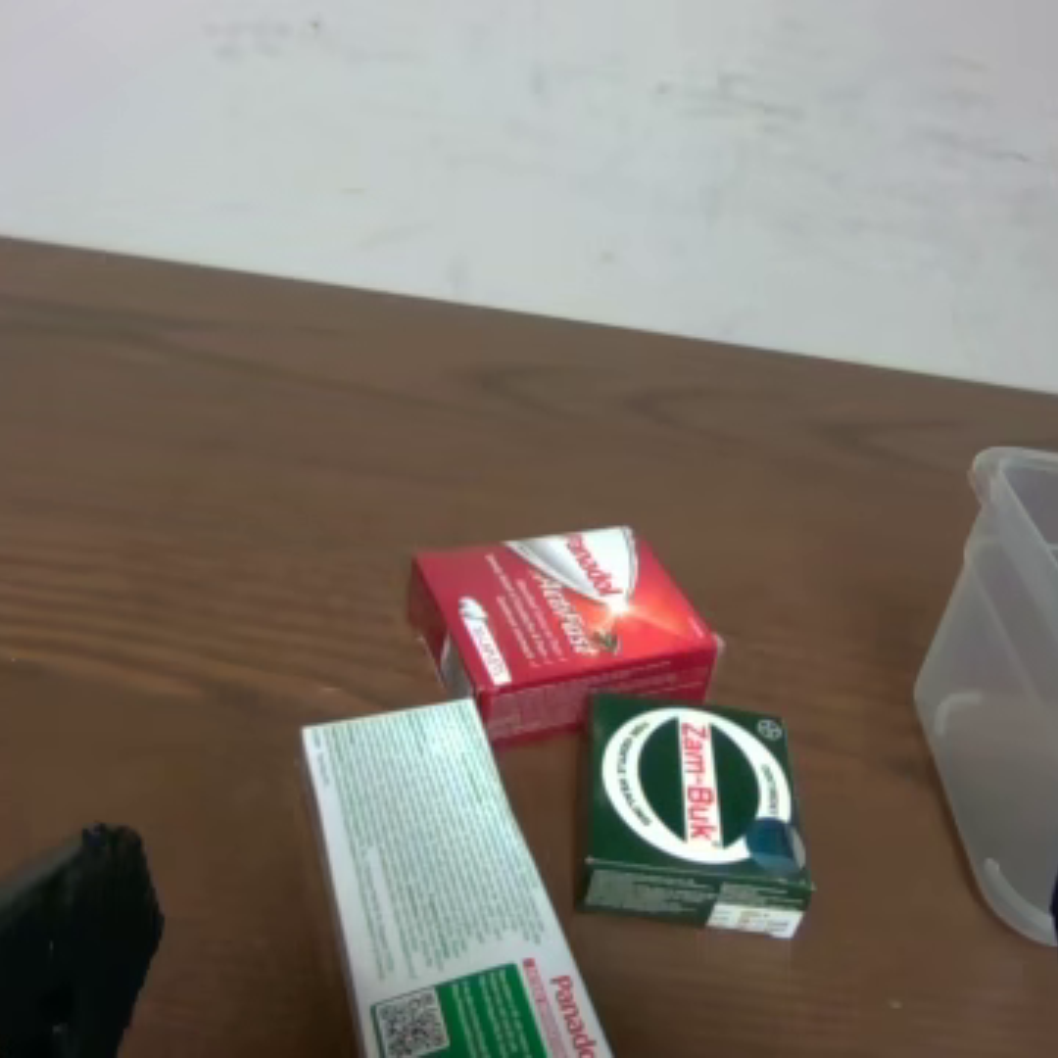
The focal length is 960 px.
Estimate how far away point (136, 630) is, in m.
0.327
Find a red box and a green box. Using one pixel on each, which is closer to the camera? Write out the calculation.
Red box: pixel (553, 618), depth ≈ 32.9 cm
Green box: pixel (697, 841), depth ≈ 26.4 cm
Depths: 26.4 < 32.9
Closer: green box
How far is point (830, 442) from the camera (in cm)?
52.8
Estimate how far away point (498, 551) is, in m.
0.353
